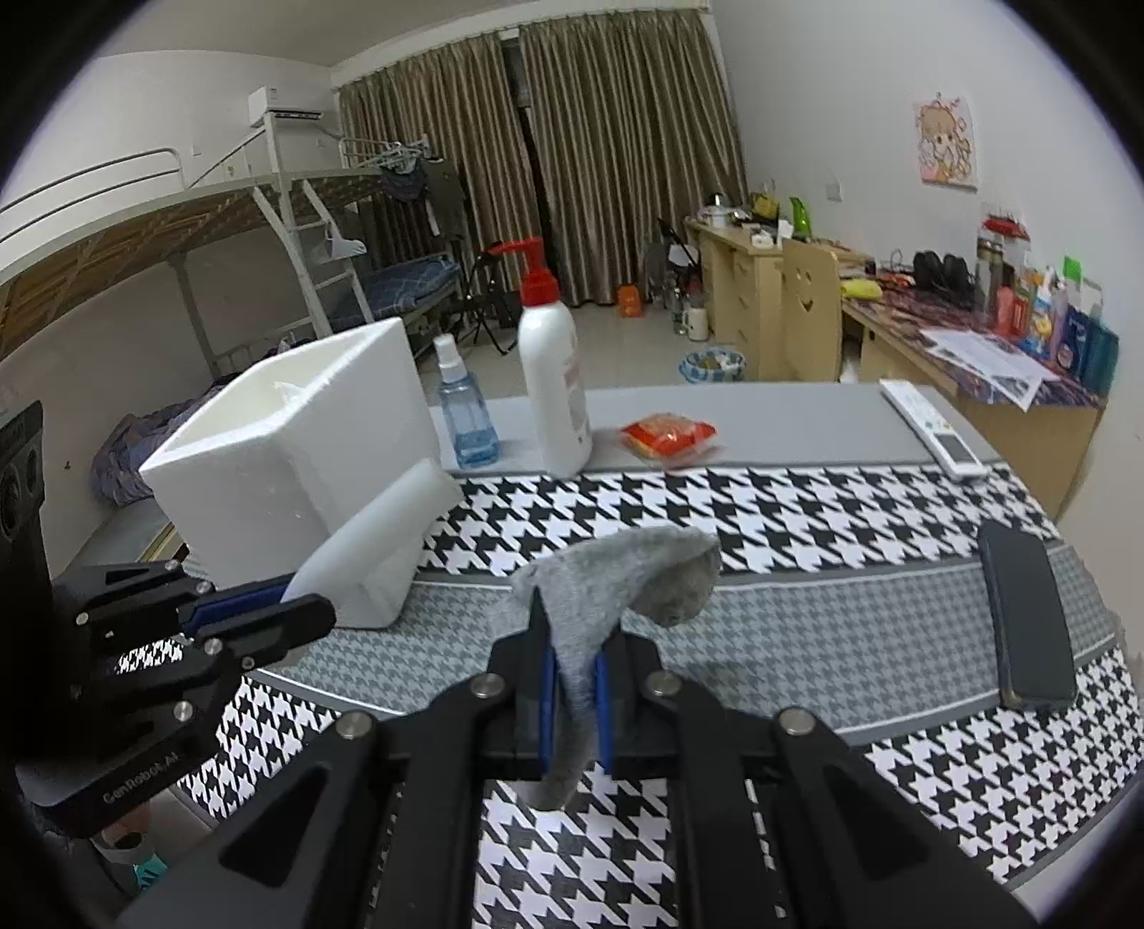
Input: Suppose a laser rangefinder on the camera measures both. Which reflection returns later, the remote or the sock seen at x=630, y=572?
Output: The remote
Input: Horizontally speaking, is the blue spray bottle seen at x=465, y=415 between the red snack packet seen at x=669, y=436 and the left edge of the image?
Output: Yes
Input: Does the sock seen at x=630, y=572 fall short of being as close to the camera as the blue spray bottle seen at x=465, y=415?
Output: No
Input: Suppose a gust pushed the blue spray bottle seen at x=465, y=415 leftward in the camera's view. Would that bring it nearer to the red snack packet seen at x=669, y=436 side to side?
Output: No
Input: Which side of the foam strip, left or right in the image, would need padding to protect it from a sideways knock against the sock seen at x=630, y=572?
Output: Right
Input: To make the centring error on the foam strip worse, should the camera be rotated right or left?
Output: Right
